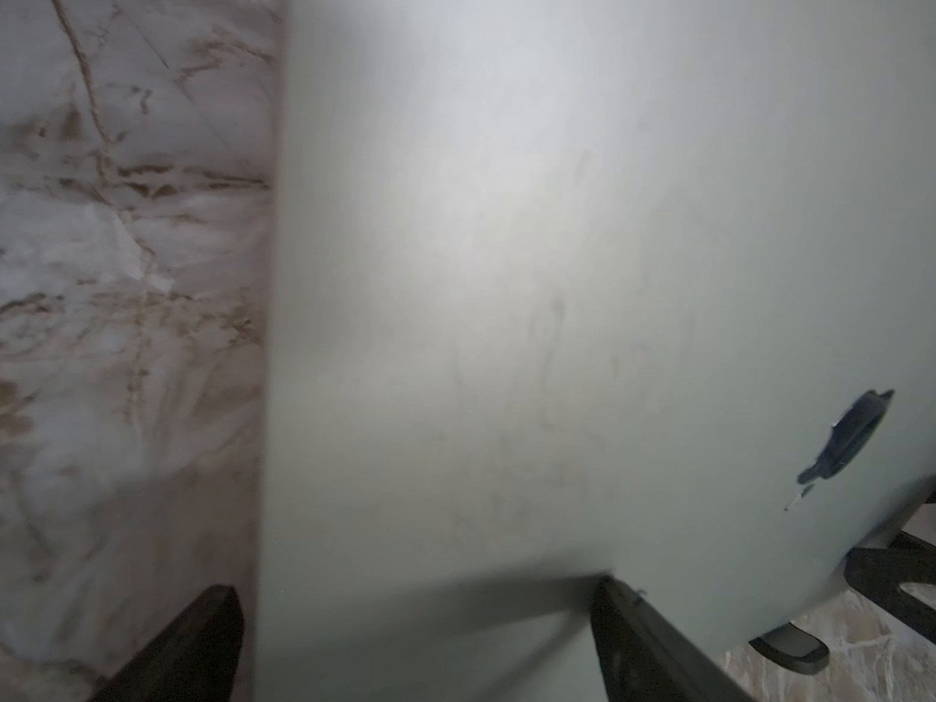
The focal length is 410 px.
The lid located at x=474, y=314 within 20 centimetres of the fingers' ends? yes
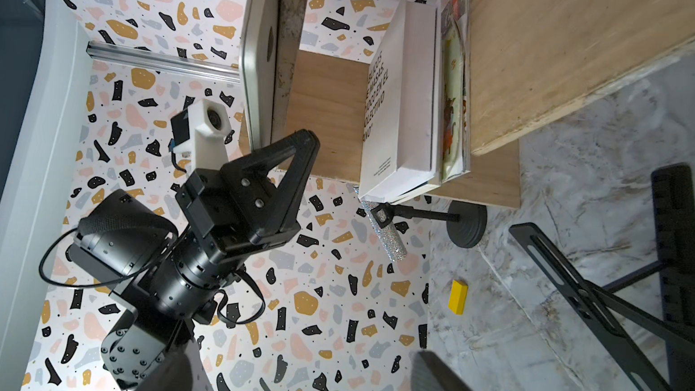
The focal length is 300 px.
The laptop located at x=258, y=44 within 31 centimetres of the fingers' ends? yes
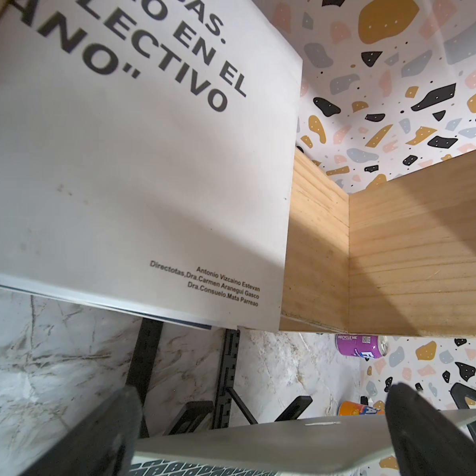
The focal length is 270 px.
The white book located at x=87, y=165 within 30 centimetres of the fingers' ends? yes
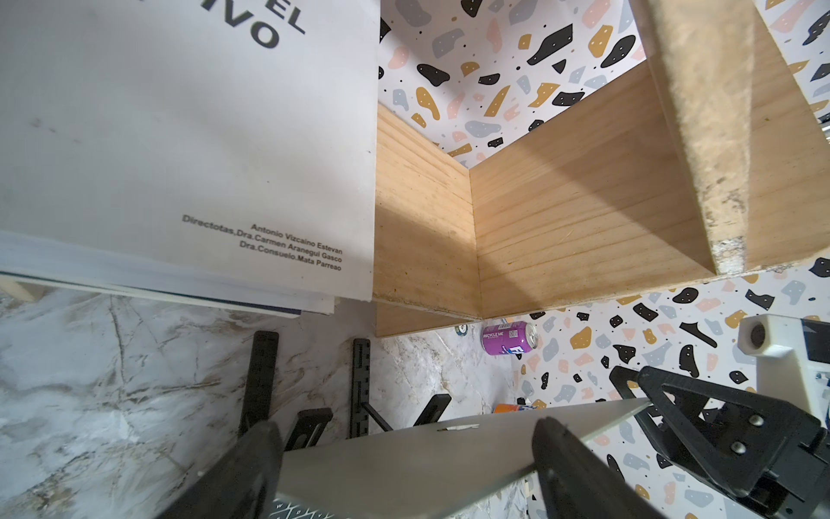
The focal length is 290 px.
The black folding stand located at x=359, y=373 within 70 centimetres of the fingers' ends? yes
